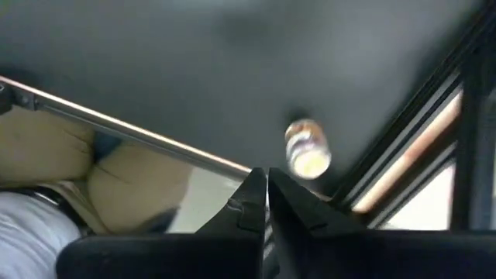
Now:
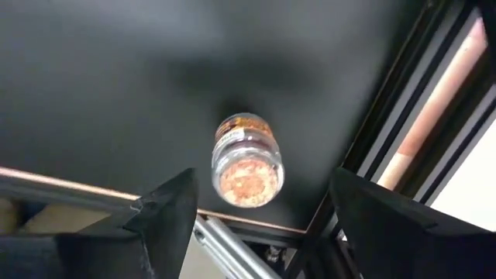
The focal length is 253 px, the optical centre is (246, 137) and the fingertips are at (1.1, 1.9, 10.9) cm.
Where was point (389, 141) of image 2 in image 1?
[399, 147]
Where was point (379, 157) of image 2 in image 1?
[391, 155]
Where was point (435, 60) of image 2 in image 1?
[432, 108]
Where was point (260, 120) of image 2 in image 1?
[317, 123]
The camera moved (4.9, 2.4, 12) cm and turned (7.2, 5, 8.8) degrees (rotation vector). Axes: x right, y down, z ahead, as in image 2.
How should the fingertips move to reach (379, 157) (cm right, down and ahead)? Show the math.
In image 1: (391, 155)
Lens distortion: small, but the parallax is too slight for a reliable depth
Depth by eye: about 19.7 cm
Right of the camera: about 10.5 cm
Down from the camera: about 1.6 cm
From the fingertips = (right, down, depth) - fingertips = (10.5, 1.6, 19.7) - (1.1, 1.9, 10.9) = (9.4, -0.3, 8.8) cm
Between the fingers? no
